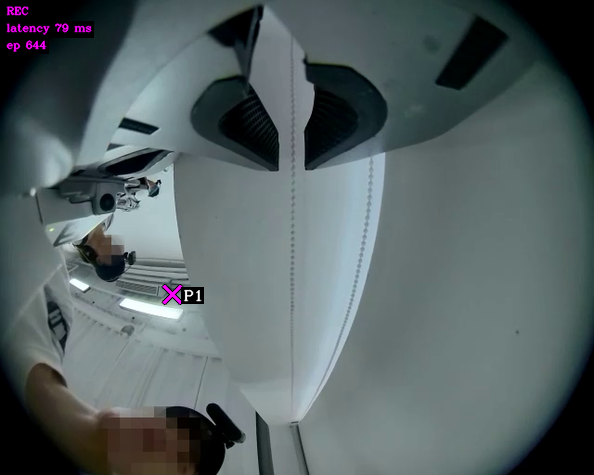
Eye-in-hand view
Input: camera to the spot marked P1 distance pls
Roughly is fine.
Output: 1.9 metres.
